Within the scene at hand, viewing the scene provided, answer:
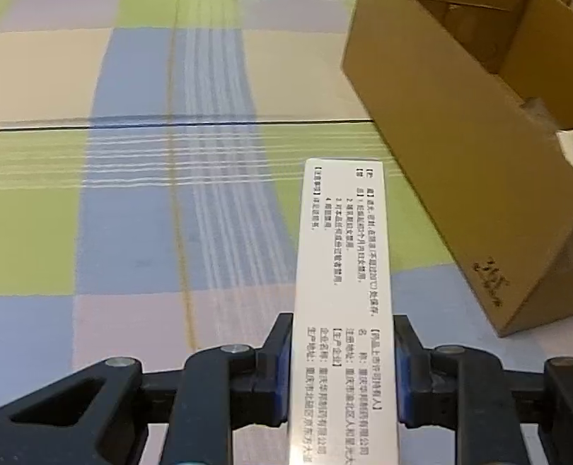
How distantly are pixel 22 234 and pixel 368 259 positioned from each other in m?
0.28

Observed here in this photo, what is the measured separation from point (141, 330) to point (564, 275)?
252mm

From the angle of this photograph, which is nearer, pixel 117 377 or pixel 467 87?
pixel 117 377

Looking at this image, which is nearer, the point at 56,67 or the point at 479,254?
the point at 479,254

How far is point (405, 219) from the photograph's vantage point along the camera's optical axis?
397mm

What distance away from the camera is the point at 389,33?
0.42 metres

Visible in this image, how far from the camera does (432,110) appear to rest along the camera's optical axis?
0.37 m

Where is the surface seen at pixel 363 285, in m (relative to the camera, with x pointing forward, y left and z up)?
(0.139, -0.020, -0.014)

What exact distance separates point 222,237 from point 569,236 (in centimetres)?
22.1

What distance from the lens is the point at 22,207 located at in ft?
1.14

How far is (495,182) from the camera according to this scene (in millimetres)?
311

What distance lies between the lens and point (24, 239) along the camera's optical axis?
1.079 ft

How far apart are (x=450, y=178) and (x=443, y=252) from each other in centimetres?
5.6

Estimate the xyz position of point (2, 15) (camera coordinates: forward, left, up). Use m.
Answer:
(0.523, 0.343, 0.246)

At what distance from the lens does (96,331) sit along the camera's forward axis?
11.52 inches

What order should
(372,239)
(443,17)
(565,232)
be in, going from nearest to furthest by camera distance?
(372,239) < (565,232) < (443,17)

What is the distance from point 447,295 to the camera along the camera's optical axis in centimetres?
34.9
